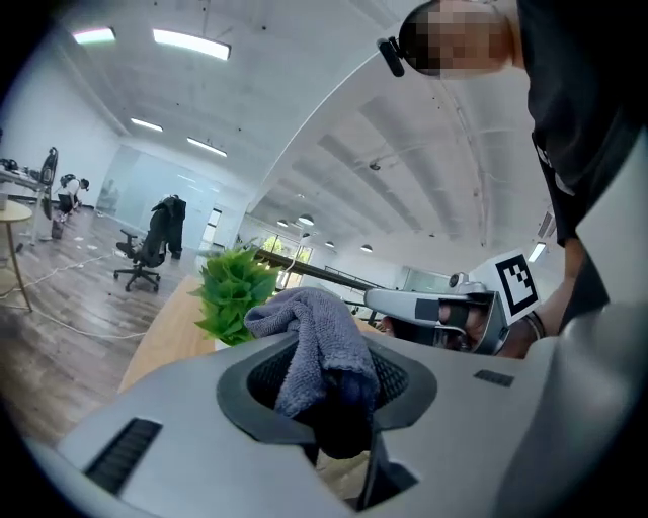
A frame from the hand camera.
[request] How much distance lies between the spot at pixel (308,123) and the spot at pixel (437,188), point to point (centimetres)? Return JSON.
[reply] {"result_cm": 346.3}
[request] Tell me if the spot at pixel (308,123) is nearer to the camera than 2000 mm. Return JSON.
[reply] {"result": true}
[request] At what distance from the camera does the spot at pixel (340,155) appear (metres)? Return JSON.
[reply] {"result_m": 3.213}
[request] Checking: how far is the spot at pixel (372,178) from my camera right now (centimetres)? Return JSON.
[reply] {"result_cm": 375.2}
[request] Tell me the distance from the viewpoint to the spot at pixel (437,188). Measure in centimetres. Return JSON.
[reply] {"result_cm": 298.6}
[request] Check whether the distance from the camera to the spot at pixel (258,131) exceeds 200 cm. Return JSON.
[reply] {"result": true}
